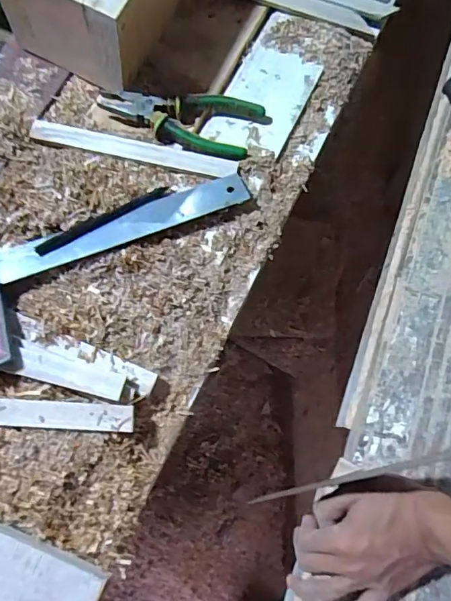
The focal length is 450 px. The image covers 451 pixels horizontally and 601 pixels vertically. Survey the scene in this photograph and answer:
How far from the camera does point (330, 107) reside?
0.54m

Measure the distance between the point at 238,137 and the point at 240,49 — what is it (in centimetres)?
12.6

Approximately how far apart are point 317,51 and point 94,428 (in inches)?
19.64

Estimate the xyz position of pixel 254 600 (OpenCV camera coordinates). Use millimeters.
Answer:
(51, 524, 786)

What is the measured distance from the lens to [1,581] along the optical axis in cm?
35.5

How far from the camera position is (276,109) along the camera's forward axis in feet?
1.74

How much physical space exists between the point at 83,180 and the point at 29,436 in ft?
0.86

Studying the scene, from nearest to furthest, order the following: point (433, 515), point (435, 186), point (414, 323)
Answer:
point (433, 515) → point (414, 323) → point (435, 186)

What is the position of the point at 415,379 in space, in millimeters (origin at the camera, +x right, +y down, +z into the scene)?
(184, 77, 435)

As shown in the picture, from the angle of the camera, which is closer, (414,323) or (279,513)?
(414,323)

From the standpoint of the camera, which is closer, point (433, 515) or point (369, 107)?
point (433, 515)

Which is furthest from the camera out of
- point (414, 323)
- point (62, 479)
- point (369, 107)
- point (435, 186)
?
point (369, 107)

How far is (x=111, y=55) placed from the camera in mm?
455

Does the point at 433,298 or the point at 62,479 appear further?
the point at 433,298

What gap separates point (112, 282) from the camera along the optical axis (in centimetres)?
45.7

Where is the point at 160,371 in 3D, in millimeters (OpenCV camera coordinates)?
(-62, 68, 429)

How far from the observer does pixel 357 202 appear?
962 millimetres

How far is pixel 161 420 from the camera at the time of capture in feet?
1.41

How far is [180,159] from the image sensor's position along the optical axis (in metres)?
0.49

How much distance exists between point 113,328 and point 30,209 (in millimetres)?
152

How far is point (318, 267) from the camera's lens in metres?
0.87

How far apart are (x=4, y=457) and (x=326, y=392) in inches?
25.47

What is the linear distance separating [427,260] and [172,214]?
27.1cm
